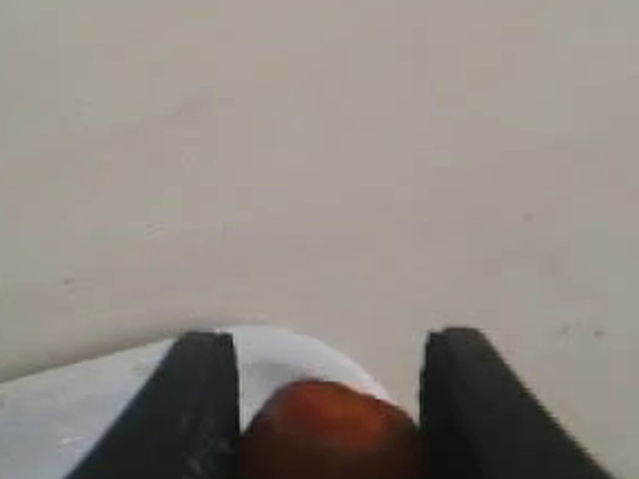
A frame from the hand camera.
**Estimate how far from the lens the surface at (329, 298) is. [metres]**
Close to 0.217 m.

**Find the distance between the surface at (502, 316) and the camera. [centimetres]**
Maybe 21.1 cm.

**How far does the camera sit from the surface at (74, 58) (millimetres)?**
I'd estimate 224 mm.

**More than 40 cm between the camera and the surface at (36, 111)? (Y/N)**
N

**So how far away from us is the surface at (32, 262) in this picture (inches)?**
9.0 in from the camera.

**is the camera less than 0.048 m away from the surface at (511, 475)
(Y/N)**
N

